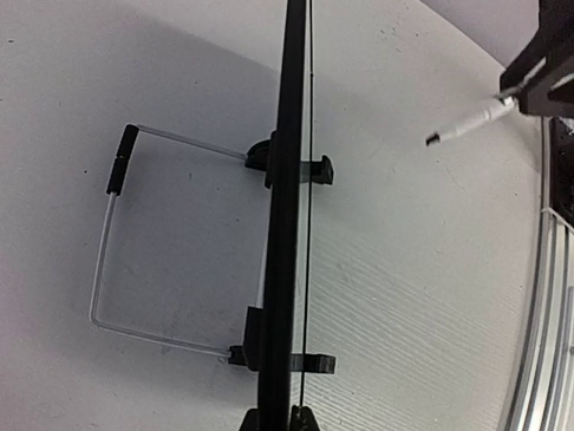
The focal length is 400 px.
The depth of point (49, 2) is 13 in.
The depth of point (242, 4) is 16 in.
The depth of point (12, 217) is 10 in.
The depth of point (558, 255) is 17 in.
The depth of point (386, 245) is 14 in.
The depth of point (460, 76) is 20 in.
